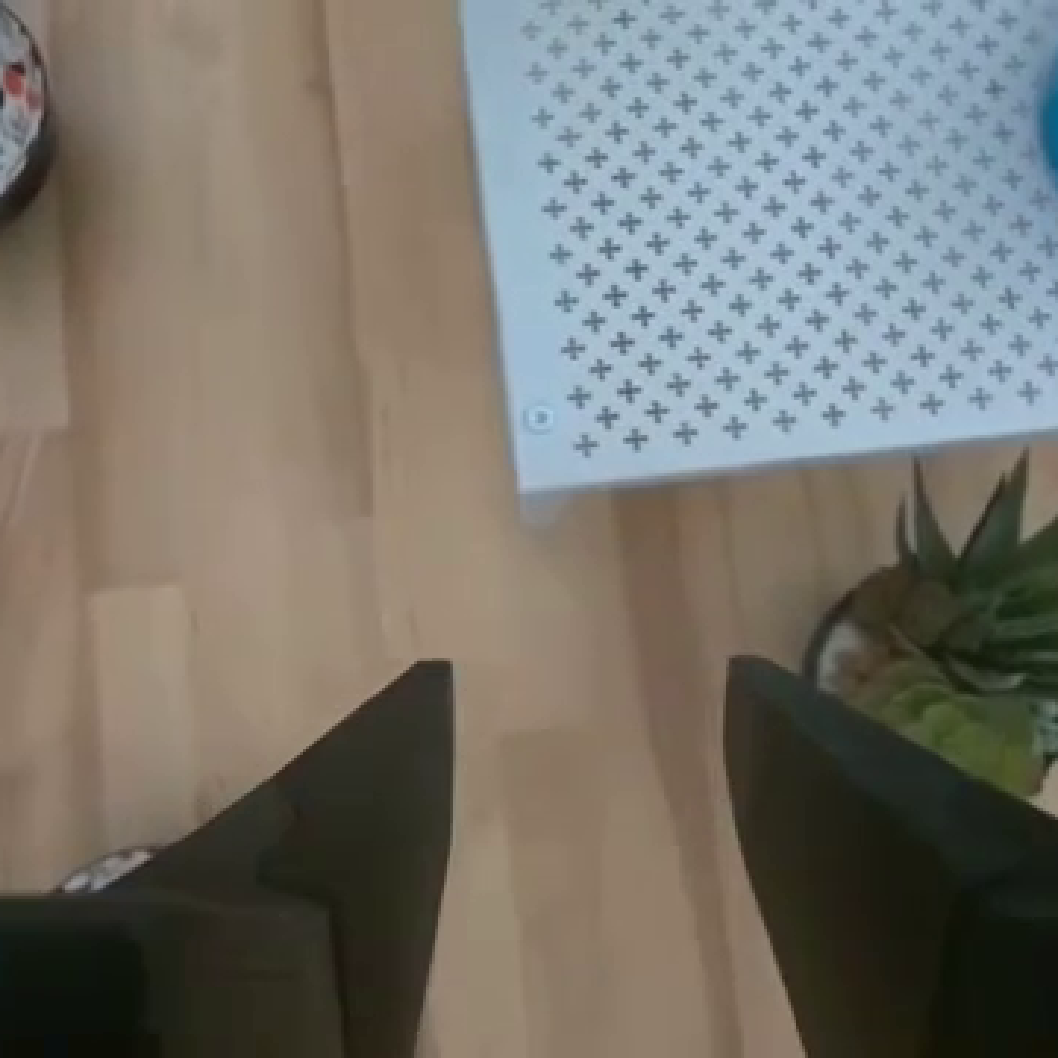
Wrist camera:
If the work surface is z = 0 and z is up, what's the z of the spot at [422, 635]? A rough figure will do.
0 cm
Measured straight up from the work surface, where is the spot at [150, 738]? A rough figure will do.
0 cm
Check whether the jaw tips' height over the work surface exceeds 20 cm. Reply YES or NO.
YES
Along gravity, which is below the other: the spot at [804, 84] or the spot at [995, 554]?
the spot at [995, 554]
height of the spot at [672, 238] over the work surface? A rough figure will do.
13 cm
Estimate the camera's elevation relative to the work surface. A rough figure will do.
44 cm
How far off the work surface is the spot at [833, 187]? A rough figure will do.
13 cm
